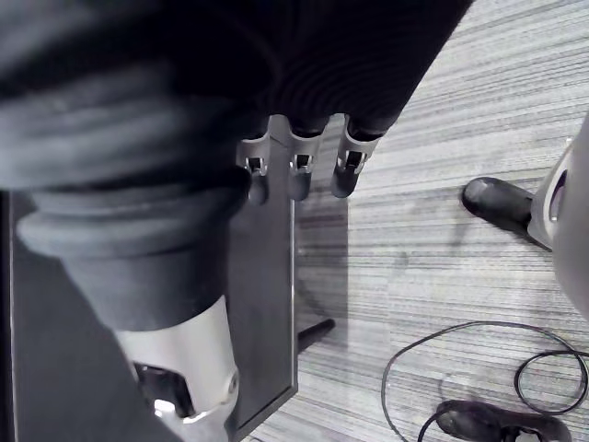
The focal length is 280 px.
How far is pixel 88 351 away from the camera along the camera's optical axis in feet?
0.659

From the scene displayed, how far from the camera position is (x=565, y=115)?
0.421 m

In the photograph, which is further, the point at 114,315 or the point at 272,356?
the point at 272,356

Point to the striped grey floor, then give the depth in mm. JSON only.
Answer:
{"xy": [460, 111], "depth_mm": 493}

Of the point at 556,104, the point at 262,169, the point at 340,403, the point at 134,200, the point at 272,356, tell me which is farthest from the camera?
the point at 340,403

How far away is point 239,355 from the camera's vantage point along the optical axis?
327 mm

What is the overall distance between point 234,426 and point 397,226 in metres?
0.525

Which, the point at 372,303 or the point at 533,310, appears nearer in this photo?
the point at 533,310

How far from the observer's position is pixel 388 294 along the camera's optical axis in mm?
565

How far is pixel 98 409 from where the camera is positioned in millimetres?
205

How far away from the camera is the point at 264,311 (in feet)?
1.202

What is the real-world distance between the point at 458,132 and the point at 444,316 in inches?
13.13

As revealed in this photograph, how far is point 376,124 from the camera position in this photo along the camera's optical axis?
3.71 inches

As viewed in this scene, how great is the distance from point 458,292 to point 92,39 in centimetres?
58.9

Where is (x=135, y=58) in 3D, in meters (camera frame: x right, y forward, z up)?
(-0.021, 0.038, 0.024)

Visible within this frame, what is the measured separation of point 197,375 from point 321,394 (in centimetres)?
68.0

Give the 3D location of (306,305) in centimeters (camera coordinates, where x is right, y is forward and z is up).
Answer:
(4.8, 66.4, -17.2)

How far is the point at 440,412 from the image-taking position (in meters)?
0.510
